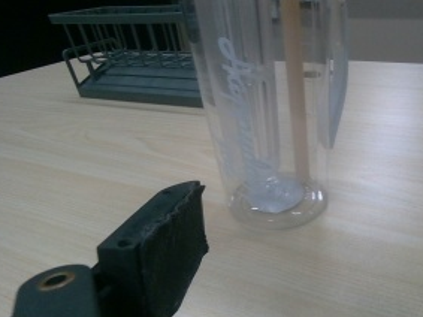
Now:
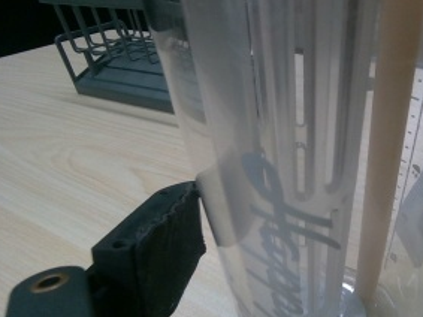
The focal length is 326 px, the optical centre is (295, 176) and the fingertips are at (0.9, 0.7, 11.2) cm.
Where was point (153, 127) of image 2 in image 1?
[149, 114]
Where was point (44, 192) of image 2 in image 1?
[71, 154]
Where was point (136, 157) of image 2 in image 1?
[139, 131]
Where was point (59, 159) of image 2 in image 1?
[76, 136]
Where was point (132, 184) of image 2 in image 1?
[139, 145]
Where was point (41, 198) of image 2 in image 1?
[69, 158]
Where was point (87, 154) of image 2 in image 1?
[99, 132]
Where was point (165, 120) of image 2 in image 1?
[158, 109]
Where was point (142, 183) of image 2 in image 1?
[147, 144]
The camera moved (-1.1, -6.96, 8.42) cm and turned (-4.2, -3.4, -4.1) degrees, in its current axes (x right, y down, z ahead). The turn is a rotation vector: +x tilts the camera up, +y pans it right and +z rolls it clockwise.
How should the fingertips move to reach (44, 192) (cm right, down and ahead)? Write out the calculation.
Match in image 1: (71, 154)
Lens distortion: small
Corrected for the turn = (71, 154) rotated by (4.2, 3.4, 4.1) degrees = (99, 116)
Shift in y = 116 − 192 = -76 px
Pixels from centre = 116 − 176 = -60 px
Depth = (focal length × move down − pixels from centre × move ahead) / shift = (326 × (-6.96) − (-60) × 8.42) / (-76) = (-2268.96 − (-505.2)) / (-76) = -1763.76 / (-76) = 23.2 cm
Right of the camera ≈ -18.1 cm
Down from the camera ≈ 1.2 cm
From the fingertips = (right, down, depth) − fingertips = (-18.1, 1.2, 23.2) − (0.9, 0.7, 11.2) = (-19.0, 0.5, 12.0) cm
Would the fingertips close on that exact spot? no
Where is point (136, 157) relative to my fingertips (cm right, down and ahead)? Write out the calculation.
Match in image 1: (139, 131)
Lens distortion: small
Corrected for the turn = (139, 131) rotated by (4.2, 3.4, 4.1) degrees = (165, 98)
Shift in y = 98 − 157 = -59 px
Pixels from centre = 98 − 176 = -78 px
Depth = (focal length × move down − pixels from centre × move ahead) / shift = (326 × (-6.96) − (-78) × 8.42) / (-59) = (-2268.96 − (-656.76)) / (-59) = -1612.2 / (-59) = 27.3 cm
Right of the camera = (x − centre x) × depth / focal length = (136 − 295) × 27.3 / 326 = -13.3 cm
Down from the camera = (y − centre y) × depth / focal length = (157 − 176) × 27.3 / 326 = -1.6 cm
From the fingertips = (right, down, depth) − fingertips = (-13.3, -1.6, 27.3) − (0.9, 0.7, 11.2) = (-14.2, -2.3, 16.1) cm
Would the fingertips close on that exact spot? no
